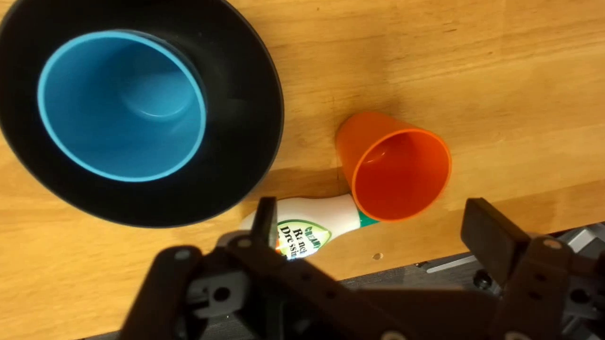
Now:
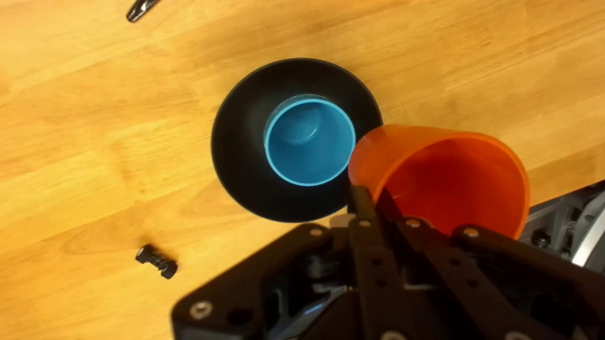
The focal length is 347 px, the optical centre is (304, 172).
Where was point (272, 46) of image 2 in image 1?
out of view
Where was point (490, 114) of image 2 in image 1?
[442, 127]
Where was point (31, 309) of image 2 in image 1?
out of view
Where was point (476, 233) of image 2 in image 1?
on the gripper
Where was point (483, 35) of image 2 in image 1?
[447, 17]
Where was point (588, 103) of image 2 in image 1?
[559, 136]
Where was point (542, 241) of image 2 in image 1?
[484, 282]
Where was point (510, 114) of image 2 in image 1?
[466, 132]
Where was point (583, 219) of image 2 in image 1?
hidden
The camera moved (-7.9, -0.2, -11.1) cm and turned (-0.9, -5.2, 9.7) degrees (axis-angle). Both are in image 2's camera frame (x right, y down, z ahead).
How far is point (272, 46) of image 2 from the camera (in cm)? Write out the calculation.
Same point in image 1: out of view, so can't triangulate
Depth by eye ≈ 35.5 cm
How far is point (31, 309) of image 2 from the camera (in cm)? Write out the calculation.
Same point in image 1: out of view, so can't triangulate
Depth by eye ≈ 43.8 cm
